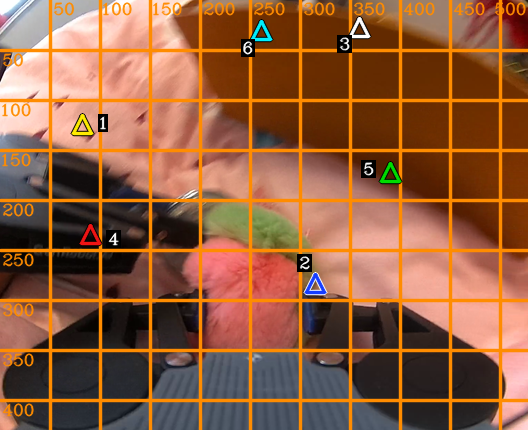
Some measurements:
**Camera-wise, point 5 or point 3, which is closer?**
point 3

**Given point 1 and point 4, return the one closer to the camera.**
point 4

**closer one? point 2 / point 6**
point 6

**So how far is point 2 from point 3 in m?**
0.146

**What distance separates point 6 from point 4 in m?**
0.134

